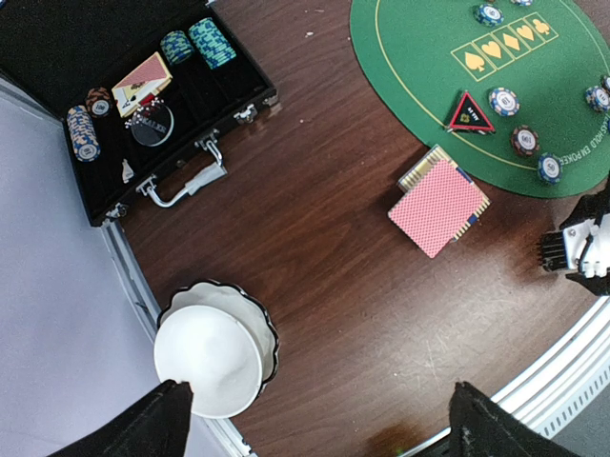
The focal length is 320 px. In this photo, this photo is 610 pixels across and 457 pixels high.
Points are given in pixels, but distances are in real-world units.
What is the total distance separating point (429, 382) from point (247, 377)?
0.21 m

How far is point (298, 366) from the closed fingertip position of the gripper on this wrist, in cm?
27.0

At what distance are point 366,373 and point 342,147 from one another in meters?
0.26

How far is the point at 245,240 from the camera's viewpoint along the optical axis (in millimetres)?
365

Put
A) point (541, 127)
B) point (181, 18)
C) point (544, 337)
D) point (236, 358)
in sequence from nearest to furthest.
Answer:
1. point (236, 358)
2. point (544, 337)
3. point (541, 127)
4. point (181, 18)

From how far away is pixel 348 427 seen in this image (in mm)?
333

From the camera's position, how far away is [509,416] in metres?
0.07

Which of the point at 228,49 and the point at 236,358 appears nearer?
the point at 236,358

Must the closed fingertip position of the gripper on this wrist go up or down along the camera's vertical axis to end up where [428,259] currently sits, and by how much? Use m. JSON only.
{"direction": "up", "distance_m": 0.029}

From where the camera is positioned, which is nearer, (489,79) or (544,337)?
(544,337)

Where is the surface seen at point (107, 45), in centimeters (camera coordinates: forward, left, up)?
(32.7, 28.7, 26.9)

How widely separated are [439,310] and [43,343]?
41.9 centimetres

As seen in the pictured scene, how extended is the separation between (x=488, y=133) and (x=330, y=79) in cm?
21.1

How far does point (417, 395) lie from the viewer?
32.9cm

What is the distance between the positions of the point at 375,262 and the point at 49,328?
0.36 m

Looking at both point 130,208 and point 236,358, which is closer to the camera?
point 236,358

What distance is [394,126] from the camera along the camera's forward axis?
1.181 ft

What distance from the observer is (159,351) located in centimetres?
28.9

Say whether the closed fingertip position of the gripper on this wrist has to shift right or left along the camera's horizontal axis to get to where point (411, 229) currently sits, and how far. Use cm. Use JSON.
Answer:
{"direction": "right", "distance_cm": 9.8}

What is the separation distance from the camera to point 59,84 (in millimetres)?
323

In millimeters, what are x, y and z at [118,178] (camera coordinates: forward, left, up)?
(379, 266, 82)

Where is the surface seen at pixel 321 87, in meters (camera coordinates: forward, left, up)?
(0.374, -0.010, 0.190)

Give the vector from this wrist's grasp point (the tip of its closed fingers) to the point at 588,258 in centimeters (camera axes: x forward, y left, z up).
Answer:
(11.1, -23.4, 3.6)

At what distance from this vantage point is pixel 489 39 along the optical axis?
14.02 inches

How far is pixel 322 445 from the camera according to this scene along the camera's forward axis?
0.33 meters

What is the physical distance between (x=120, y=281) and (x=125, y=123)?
0.22 meters

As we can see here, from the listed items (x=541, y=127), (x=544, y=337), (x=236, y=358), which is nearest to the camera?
(x=236, y=358)
